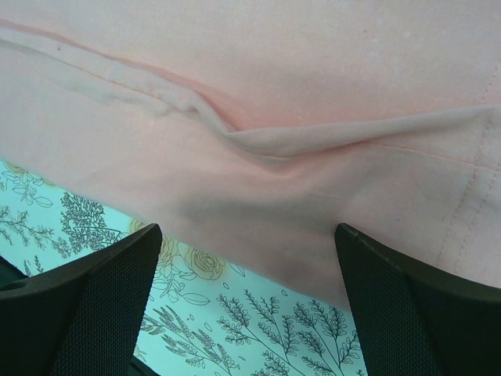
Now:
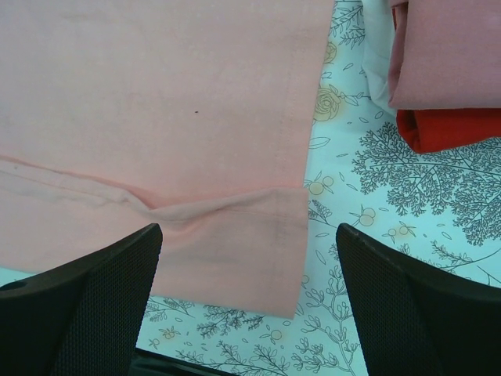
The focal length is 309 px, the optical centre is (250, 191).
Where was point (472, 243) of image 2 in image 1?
out of view
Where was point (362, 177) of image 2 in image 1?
out of view
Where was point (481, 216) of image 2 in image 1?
out of view
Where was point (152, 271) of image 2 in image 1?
on the gripper
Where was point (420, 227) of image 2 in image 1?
out of view
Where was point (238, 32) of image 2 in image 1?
out of view
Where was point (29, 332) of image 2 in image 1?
on the gripper
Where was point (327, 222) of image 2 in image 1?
hidden
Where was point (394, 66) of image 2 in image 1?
out of view
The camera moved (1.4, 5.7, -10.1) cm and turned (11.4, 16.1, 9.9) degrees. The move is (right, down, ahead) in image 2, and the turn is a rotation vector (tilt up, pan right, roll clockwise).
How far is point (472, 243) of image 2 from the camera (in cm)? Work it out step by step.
Match in image 1: out of view, so can't triangulate
Estimated depth ≈ 23.8 cm
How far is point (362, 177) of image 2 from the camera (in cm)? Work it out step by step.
Match in image 1: out of view, so can't triangulate
Estimated depth ≈ 24.4 cm
